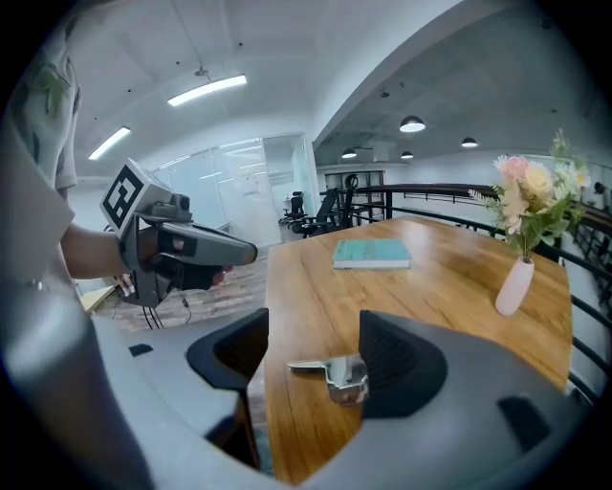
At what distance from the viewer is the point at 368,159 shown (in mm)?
4922

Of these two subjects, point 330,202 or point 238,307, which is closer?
point 238,307

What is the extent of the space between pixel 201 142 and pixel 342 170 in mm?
4786

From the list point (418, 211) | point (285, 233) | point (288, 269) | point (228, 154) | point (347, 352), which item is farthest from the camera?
point (285, 233)

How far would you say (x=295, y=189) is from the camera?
432.6cm

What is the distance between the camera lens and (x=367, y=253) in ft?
1.504

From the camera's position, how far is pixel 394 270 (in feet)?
1.299

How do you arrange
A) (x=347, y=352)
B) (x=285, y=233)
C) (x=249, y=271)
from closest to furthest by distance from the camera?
(x=347, y=352) < (x=249, y=271) < (x=285, y=233)

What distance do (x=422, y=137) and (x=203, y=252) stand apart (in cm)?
683.8

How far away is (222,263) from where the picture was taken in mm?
133

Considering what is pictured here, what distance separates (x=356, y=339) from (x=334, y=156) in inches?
225.58

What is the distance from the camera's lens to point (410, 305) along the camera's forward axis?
0.264 m

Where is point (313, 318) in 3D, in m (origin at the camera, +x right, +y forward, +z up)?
(0.004, 0.289, -0.166)

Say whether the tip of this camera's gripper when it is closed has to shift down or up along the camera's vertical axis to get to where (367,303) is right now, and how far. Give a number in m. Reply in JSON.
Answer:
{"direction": "down", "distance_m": 0.089}

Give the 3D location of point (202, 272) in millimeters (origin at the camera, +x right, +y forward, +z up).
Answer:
(-134, 150, -38)

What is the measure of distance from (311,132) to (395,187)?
2.555 m

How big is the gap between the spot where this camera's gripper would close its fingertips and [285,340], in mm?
200

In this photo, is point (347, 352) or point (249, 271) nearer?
point (347, 352)

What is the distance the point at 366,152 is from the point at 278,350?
616.7cm

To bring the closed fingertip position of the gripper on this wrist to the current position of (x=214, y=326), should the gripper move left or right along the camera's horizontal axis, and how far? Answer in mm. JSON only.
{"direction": "left", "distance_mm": 39}

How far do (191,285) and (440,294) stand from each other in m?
0.482

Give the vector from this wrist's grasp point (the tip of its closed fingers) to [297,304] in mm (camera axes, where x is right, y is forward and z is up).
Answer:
(-26, 227, -102)

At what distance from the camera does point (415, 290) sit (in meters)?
0.301

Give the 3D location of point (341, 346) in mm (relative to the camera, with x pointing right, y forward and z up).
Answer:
(53, 216, -185)

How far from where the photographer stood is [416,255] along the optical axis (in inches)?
17.60

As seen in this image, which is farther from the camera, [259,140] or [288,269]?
[259,140]

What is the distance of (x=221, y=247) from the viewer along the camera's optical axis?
5.10 inches
